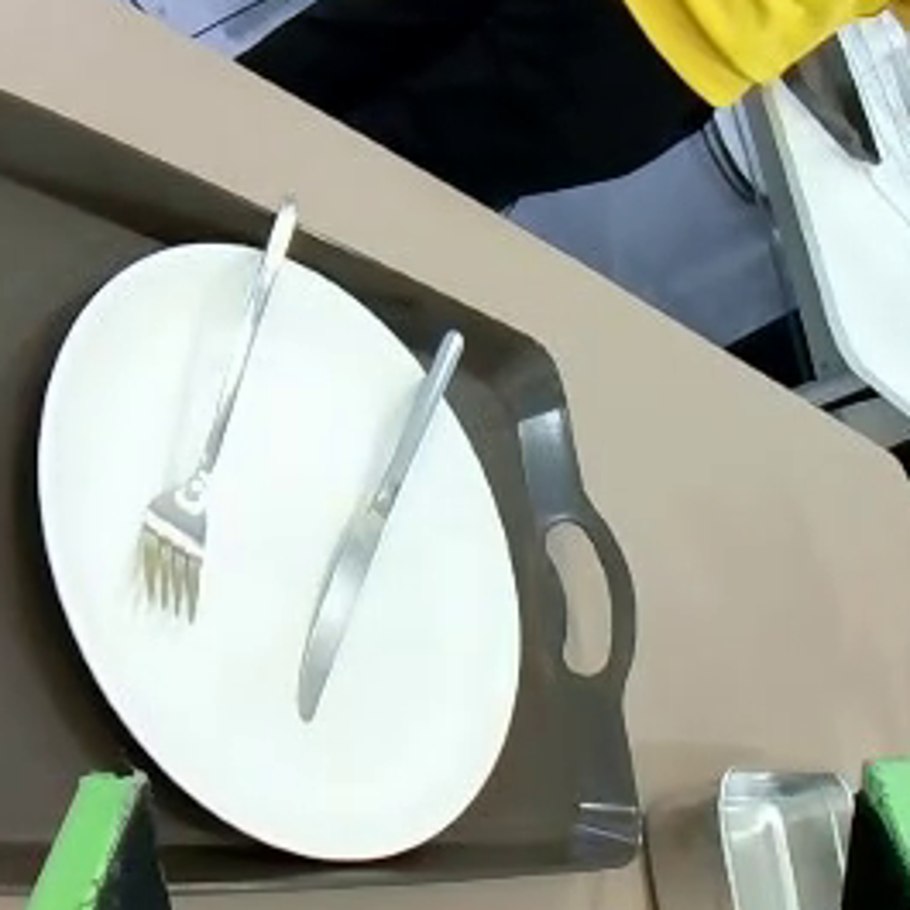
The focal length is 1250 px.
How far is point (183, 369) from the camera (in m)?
0.478
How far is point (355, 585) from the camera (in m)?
0.513
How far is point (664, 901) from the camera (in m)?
0.623
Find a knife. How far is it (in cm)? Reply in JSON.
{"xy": [358, 547], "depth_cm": 52.4}
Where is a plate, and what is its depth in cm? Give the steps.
Pixel: (365, 781)
Edge pixels: (135, 266), (422, 841)
Apparent size = √((422 - 135)² + (841 - 266)²) = 643 px
True size ≈ 25.2 cm
Depth = focal length · true size / apparent size = 1250 · 25.2 / 643 = 49.0 cm
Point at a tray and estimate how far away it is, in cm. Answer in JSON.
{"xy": [29, 211], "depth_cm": 45.7}
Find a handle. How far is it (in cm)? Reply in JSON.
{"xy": [290, 214], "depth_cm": 51.8}
